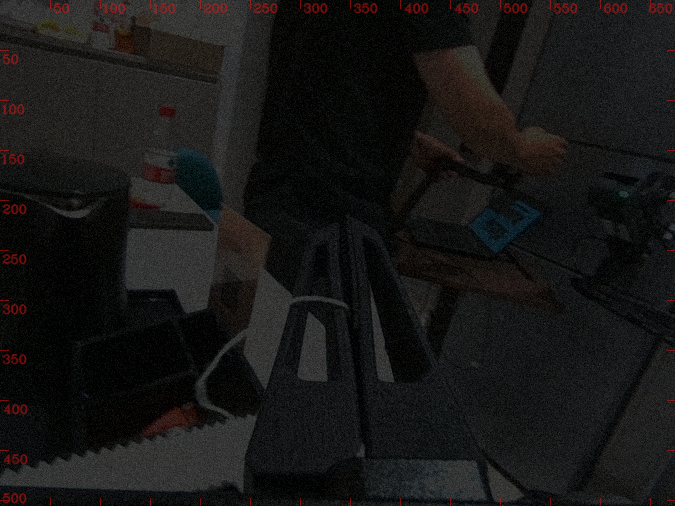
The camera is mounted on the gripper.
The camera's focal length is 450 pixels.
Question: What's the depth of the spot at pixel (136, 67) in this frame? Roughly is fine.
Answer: About 1.8 m

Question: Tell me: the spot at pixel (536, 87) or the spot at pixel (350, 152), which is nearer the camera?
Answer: The spot at pixel (350, 152)

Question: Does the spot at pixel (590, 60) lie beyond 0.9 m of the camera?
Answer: Yes

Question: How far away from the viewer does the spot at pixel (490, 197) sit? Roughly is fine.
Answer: About 1.5 m

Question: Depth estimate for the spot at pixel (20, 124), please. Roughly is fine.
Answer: About 1.7 m

